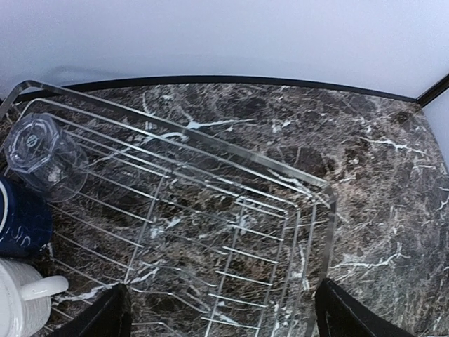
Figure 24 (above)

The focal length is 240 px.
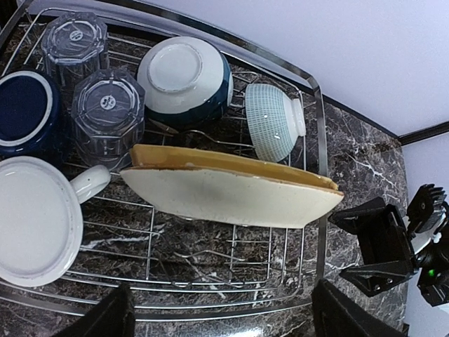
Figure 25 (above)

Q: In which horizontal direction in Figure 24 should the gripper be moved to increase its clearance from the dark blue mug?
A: right
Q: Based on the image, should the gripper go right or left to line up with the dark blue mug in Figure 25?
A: left
